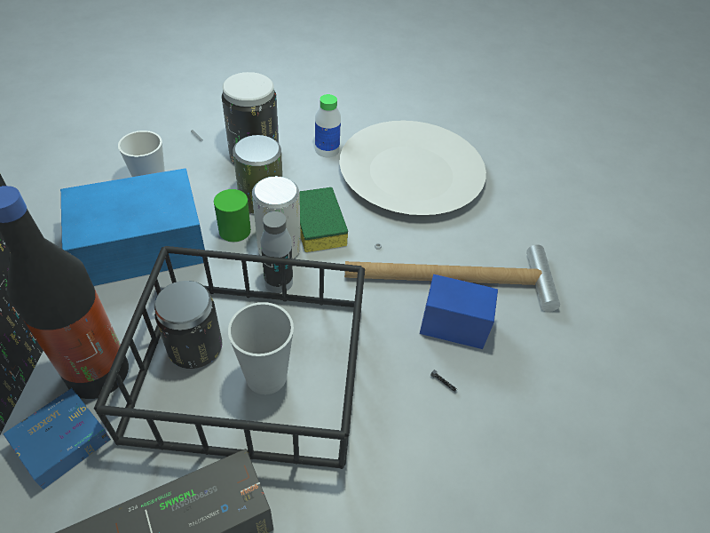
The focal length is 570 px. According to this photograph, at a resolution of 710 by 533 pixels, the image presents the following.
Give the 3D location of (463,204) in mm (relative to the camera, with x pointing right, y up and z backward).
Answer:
(181, 103, -944)

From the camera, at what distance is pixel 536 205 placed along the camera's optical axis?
0.988 m

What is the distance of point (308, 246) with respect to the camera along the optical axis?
874 mm

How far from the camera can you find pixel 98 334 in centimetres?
63.9

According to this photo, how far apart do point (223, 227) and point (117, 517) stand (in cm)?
44.0

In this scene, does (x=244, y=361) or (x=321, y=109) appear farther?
(x=321, y=109)

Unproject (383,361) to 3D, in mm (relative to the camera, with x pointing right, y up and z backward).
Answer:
(39, -127, -765)

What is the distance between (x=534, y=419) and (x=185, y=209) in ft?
1.823

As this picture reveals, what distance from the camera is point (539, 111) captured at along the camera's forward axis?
1.180 metres

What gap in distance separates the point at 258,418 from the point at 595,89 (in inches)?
40.43

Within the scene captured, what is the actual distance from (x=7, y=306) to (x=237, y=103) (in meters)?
0.447

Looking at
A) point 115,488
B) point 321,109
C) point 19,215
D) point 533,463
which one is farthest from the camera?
point 321,109

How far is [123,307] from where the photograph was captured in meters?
0.797

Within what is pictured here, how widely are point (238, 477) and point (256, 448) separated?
0.092 meters

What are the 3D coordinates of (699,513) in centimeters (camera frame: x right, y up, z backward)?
(39.8, -28.5, -65.6)

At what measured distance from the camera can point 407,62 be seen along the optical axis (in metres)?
1.278

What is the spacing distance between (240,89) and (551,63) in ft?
2.548

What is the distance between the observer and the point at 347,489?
2.133 ft

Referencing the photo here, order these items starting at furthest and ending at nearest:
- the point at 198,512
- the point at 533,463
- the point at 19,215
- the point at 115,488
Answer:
1. the point at 533,463
2. the point at 115,488
3. the point at 198,512
4. the point at 19,215

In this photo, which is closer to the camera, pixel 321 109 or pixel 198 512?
pixel 198 512

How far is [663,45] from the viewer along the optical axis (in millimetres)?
1402

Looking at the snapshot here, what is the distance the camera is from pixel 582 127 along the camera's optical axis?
3.778 feet
